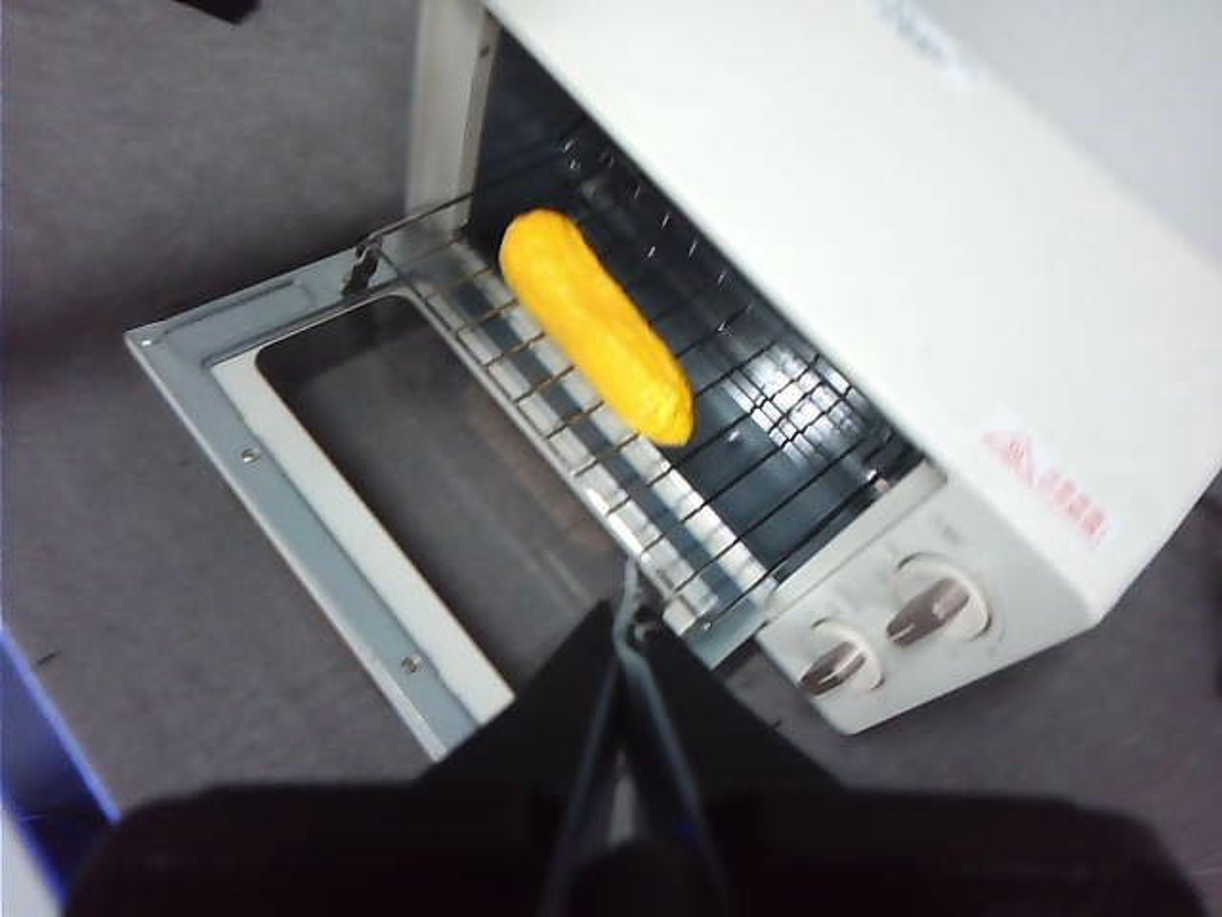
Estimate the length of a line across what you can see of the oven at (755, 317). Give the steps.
Physical size ≈ 39.5 cm
Edges: (401, 713), (980, 67)
Apparent size = sqrt((980 - 401)^2 + (713 - 67)^2) = 868 px
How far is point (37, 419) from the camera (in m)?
0.41
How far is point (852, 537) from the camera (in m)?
0.34
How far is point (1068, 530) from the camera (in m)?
0.28
